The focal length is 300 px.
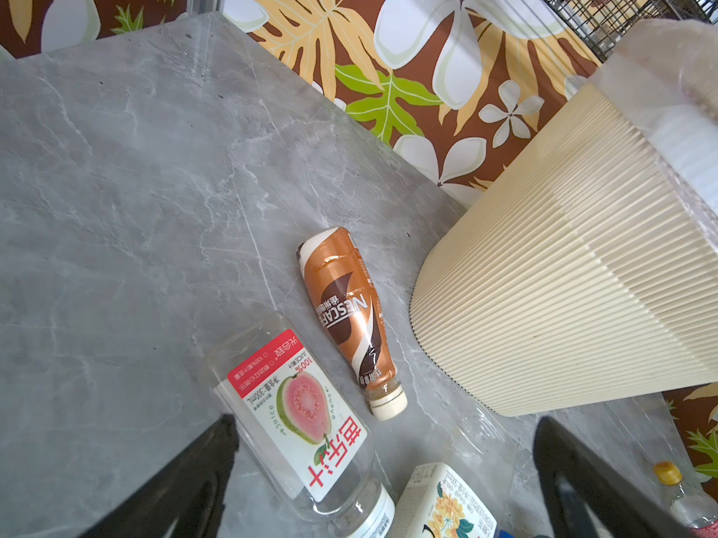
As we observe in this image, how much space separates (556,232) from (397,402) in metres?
0.179

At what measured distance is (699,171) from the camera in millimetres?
145

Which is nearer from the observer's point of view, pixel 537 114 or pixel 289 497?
pixel 289 497

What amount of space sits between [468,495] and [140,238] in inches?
12.42

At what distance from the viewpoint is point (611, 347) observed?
0.220 metres

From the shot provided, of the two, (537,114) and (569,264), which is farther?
(537,114)

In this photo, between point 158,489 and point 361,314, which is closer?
point 158,489

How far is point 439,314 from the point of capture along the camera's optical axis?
12.36 inches

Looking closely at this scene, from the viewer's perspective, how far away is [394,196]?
1.549 ft

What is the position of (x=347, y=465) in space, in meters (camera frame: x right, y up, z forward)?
(-0.007, -0.120, 0.199)

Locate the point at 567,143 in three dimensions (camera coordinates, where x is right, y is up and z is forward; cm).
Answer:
(16.4, 9.2, 22.2)

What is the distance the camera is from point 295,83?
0.492 m

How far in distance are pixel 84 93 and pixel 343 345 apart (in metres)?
0.322

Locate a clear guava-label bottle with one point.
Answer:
(295, 414)

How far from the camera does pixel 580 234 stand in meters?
0.195

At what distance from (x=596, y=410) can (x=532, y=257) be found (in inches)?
16.07

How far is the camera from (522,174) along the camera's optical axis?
0.268m

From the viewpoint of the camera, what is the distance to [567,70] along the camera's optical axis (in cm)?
42.5
